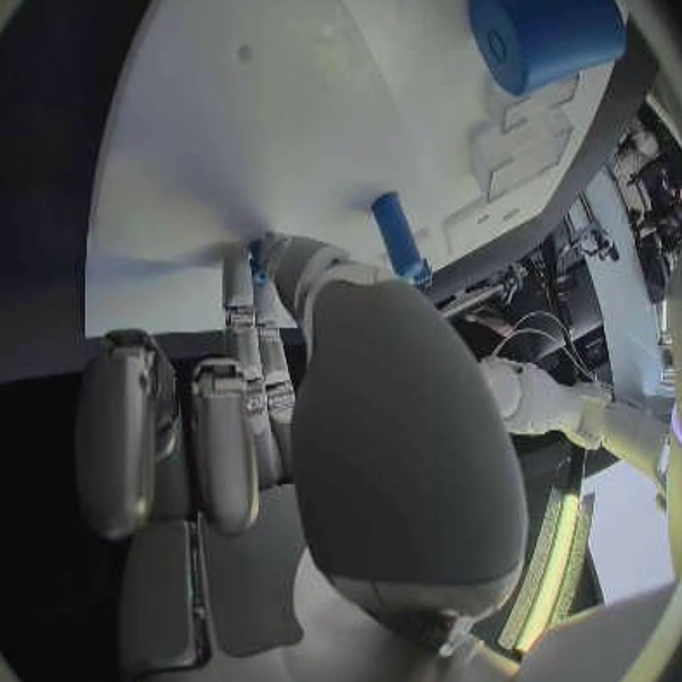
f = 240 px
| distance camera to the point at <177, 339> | 21.3 cm |
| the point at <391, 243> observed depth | 11.8 cm |
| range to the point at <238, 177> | 7.9 cm |
